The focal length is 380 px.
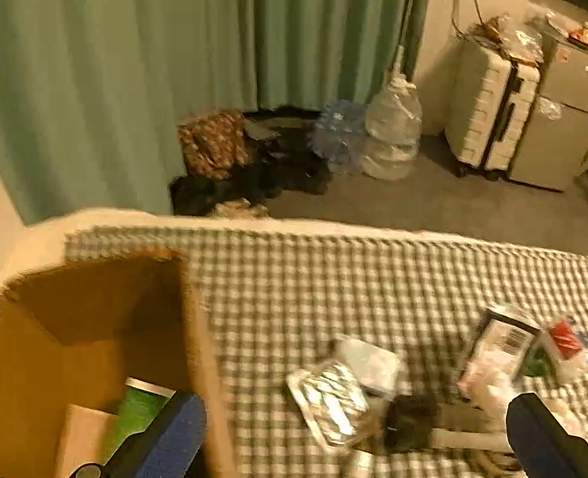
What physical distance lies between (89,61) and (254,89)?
1.299 metres

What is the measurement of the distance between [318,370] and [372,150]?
1298mm

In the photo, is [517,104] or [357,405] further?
[517,104]

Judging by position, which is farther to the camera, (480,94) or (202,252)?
(480,94)

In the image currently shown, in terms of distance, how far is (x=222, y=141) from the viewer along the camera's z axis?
1.565m

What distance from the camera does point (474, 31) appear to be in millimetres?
1489

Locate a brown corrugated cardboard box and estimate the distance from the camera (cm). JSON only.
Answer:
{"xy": [80, 360], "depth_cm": 40.4}

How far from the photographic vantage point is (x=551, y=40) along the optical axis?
1189 millimetres

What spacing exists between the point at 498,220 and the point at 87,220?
150.3cm

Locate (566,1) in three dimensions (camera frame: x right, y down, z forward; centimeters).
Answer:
(122.0, -122.7, 121.5)

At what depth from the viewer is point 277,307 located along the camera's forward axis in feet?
1.519

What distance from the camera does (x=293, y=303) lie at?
1.531 ft

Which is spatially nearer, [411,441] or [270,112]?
[411,441]

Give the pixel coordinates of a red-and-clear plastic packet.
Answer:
(565, 344)

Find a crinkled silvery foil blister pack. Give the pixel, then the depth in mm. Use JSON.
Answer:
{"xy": [330, 403], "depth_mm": 373}

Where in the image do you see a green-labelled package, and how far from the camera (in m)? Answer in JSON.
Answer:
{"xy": [139, 409], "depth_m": 0.305}

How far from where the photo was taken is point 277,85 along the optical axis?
1.934m

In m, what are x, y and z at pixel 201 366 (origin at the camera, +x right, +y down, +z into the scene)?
(-0.075, 0.097, 0.279)

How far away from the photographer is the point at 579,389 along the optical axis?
363mm

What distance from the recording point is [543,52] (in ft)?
4.065

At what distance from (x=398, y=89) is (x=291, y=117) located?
0.783 meters
